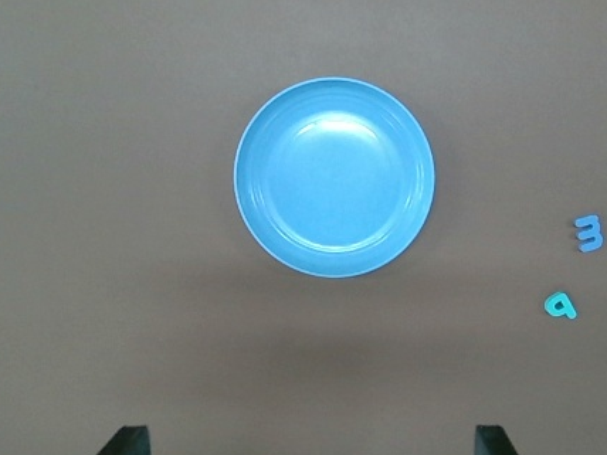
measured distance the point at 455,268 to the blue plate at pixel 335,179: 15.8 centimeters
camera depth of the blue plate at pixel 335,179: 56.0 centimeters
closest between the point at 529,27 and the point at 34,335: the point at 529,27
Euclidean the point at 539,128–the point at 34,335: 58.0 centimeters
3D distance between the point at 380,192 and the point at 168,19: 27.3 centimeters
